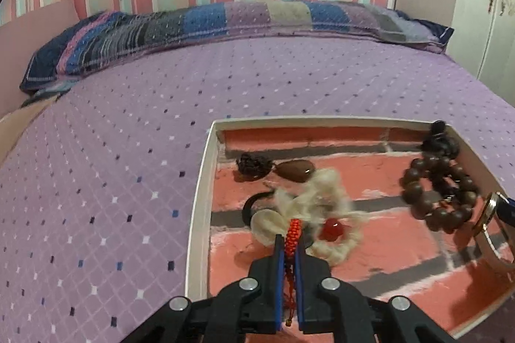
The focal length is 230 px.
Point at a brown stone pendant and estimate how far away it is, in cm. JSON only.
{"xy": [296, 170], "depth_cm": 21.9}
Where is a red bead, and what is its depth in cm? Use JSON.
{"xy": [332, 228], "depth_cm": 16.1}
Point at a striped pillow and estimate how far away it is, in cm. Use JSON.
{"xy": [213, 23], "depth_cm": 65.5}
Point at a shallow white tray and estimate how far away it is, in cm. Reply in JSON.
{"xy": [197, 219], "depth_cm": 15.4}
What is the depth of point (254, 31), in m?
0.694
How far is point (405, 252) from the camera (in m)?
0.169
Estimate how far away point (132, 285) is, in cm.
13.7
